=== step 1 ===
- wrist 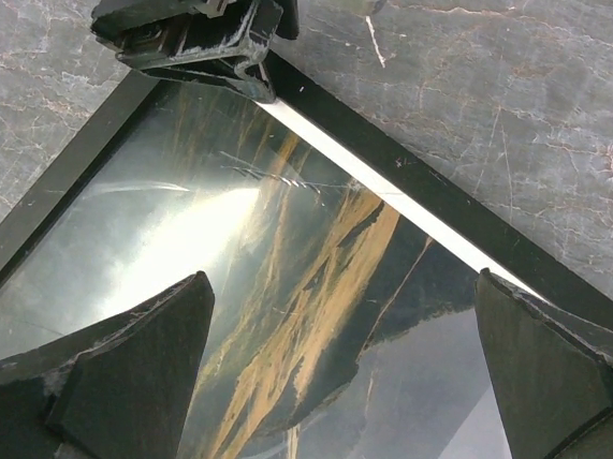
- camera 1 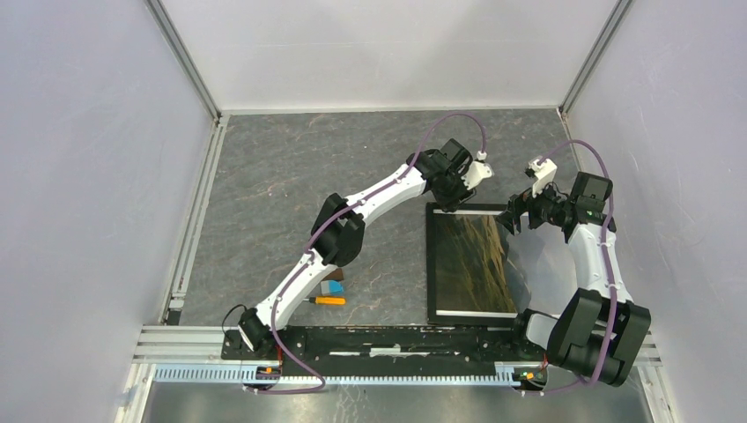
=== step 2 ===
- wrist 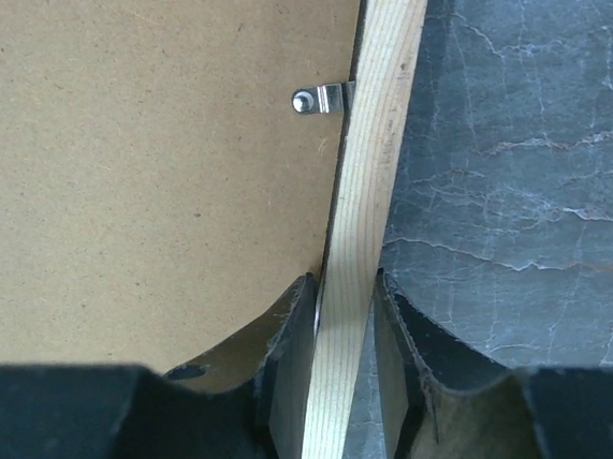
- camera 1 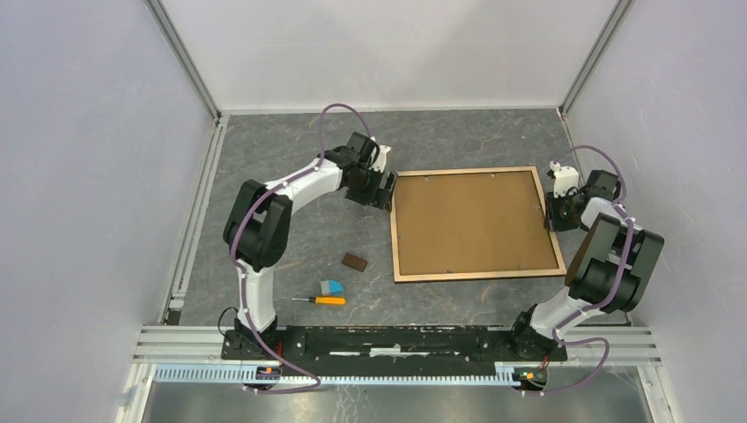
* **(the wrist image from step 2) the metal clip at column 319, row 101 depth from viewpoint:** 13.6 centimeters
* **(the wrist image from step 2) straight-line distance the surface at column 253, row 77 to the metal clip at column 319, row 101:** 2.0 centimeters
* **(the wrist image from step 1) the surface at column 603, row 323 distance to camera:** 23.6 centimeters
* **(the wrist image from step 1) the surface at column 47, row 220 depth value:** 29.5 centimeters
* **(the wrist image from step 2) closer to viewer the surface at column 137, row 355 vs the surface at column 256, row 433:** the surface at column 256, row 433
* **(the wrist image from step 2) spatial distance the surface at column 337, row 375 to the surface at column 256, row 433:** 9.2 centimeters
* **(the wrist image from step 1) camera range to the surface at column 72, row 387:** 7.8 centimeters
